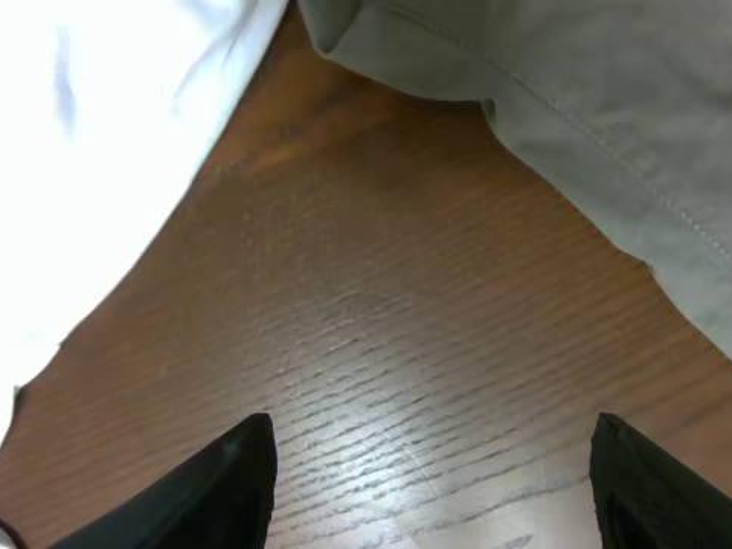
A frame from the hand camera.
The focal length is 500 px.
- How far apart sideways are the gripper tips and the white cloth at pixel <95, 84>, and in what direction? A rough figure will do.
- 12 centimetres left
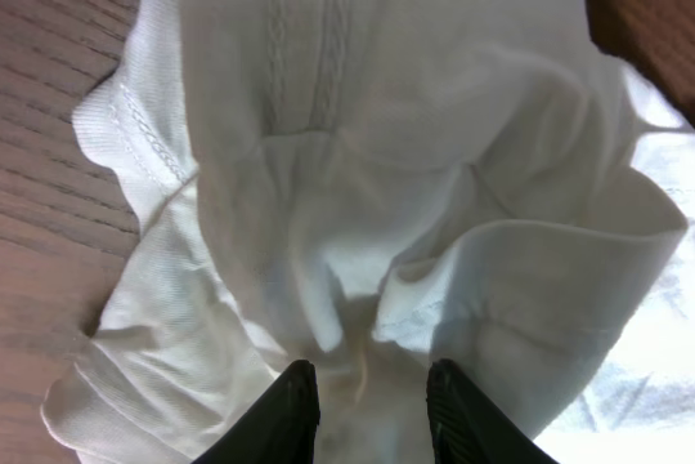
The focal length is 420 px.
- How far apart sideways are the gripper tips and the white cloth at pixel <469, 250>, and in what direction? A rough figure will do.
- 2 centimetres right
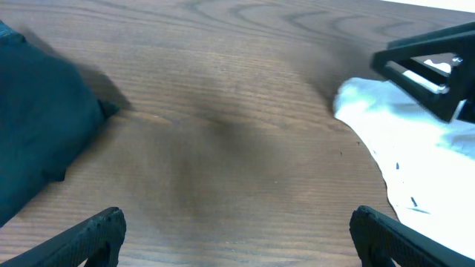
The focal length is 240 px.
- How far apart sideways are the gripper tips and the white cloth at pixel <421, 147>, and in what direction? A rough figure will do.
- 30 centimetres right
